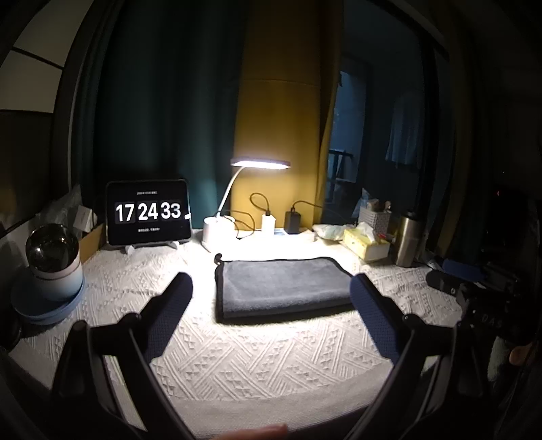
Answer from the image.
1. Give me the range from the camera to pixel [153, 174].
About 551 millimetres.
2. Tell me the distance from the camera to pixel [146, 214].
About 504 millimetres.
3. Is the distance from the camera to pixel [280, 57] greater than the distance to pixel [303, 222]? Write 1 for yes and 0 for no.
0
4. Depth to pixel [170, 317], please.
About 81 millimetres.
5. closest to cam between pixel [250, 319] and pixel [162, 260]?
Pixel [250, 319].
